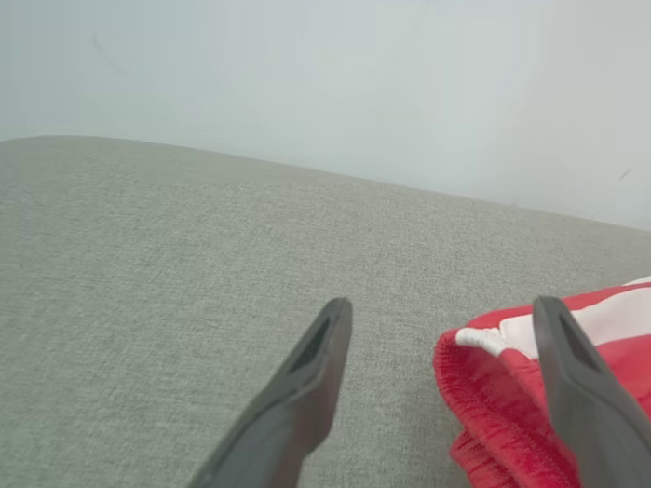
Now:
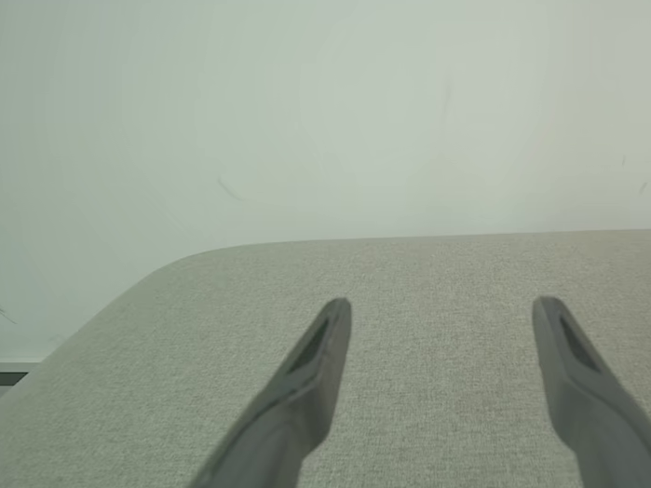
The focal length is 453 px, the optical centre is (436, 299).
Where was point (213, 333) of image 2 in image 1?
[5, 284]
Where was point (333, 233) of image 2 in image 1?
[250, 144]
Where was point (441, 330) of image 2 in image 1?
[376, 346]
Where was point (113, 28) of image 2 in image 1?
out of view
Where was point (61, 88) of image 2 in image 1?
out of view
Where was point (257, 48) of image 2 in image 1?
out of view
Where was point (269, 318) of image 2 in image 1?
[107, 272]
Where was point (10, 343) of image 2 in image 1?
out of view
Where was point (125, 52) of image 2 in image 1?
out of view
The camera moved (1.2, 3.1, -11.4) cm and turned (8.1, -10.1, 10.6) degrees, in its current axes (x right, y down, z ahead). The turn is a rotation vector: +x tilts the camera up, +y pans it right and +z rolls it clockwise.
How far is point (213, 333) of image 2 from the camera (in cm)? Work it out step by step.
Match in image 1: (5, 284)
Lens distortion: too large to triangulate
Depth ≈ 34.5 cm
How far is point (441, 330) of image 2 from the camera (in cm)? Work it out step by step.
Match in image 1: (376, 346)
Lens distortion: small
Corrected for the turn = (376, 346) rotated by (-8.1, 10.1, -10.6) degrees = (471, 415)
Shift in y = 415 − 330 = 85 px
Pixels from centre = 415 − 299 = 116 px
Depth = (focal length × move down − pixels from centre × move ahead) ÷ shift = (453 × 3.1 − 116 × (-11.4)) ÷ 85 = (1404.3 − (-1322.4)) ÷ 85 = 2726.7 ÷ 85 = 32.1 cm
